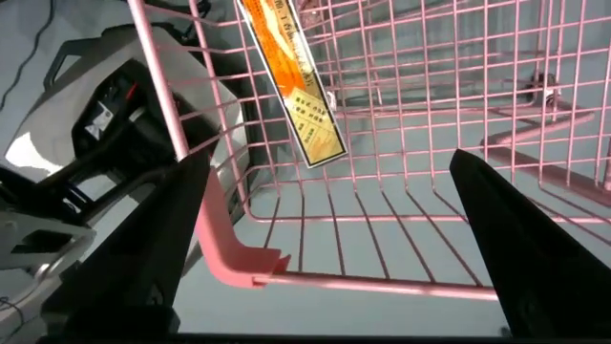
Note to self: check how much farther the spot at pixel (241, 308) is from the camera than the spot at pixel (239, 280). The spot at pixel (241, 308) is farther by 105.4cm.
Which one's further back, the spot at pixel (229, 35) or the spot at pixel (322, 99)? It would be the spot at pixel (229, 35).
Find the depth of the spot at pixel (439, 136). Roughly 87.8cm.
